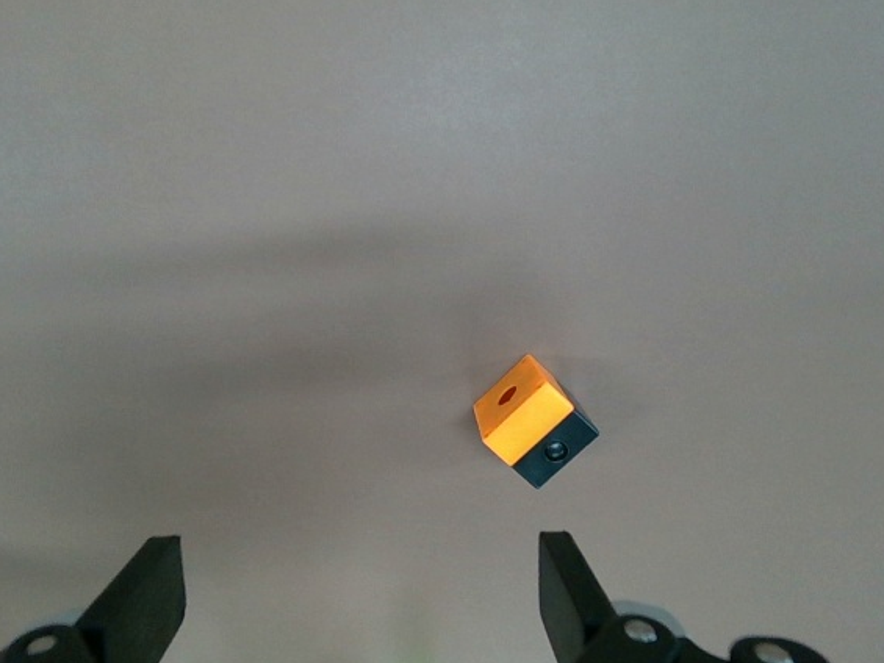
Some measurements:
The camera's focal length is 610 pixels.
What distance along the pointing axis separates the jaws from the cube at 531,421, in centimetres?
31.4 cm.
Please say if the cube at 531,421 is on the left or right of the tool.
Right.
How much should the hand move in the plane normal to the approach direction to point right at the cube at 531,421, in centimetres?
11.8 cm to the right, 5.7 cm down.
